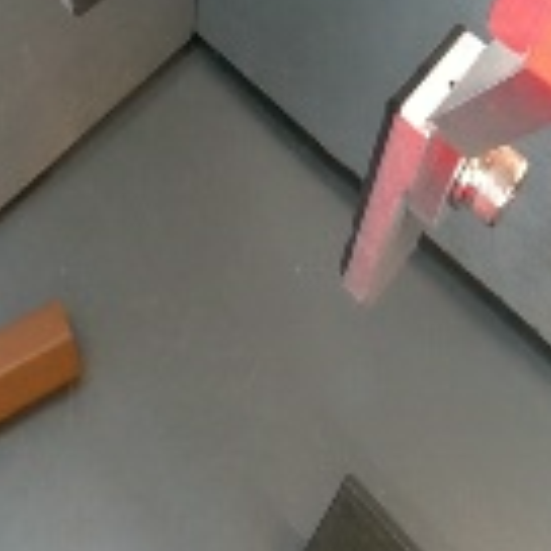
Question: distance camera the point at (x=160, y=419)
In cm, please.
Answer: About 29.8 centimetres.

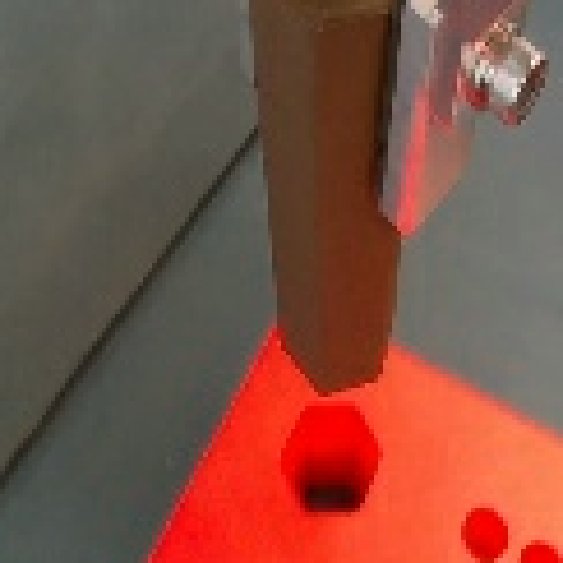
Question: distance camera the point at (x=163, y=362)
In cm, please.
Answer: About 34.5 centimetres.

